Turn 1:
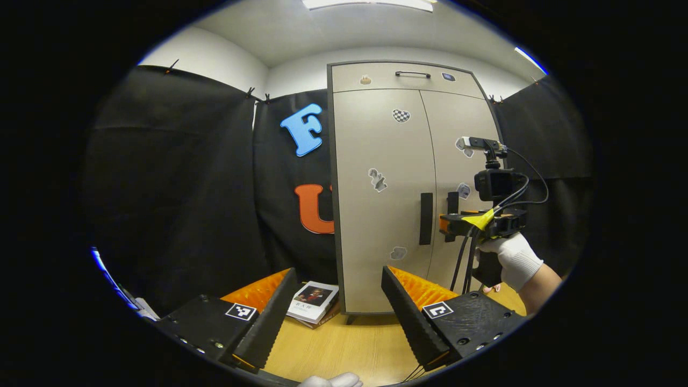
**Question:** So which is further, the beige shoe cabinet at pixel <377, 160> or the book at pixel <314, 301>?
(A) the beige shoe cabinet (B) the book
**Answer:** B

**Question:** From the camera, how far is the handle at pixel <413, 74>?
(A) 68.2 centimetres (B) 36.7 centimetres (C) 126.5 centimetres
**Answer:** B

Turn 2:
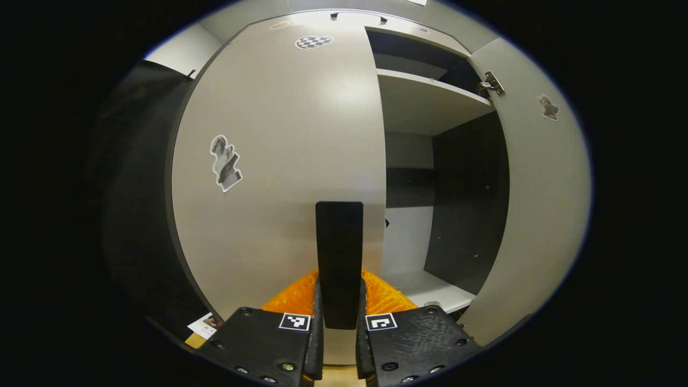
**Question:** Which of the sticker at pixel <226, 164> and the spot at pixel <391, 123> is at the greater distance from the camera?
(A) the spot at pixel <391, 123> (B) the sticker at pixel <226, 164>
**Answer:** A

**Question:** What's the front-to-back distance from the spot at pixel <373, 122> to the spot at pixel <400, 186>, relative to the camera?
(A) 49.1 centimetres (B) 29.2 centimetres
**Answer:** B

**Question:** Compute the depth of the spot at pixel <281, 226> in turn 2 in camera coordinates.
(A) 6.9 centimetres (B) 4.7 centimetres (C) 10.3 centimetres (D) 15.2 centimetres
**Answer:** D

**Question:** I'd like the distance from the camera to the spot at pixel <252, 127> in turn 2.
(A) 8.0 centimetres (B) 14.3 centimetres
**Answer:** B

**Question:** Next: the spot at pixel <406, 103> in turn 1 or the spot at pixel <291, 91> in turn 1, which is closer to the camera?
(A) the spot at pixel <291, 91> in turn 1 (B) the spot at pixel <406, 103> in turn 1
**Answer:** B

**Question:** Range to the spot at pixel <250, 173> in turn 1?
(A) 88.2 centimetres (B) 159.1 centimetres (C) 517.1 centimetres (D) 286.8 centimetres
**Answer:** A

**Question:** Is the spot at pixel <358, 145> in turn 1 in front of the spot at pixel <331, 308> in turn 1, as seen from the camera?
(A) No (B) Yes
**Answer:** B

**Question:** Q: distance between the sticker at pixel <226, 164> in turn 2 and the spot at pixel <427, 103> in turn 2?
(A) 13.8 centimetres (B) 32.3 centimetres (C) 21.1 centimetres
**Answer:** B

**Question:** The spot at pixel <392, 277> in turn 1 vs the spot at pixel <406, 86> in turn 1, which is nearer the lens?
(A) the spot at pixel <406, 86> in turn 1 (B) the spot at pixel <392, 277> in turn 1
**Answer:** B

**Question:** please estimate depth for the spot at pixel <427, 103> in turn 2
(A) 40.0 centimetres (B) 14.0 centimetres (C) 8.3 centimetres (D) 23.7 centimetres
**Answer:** D

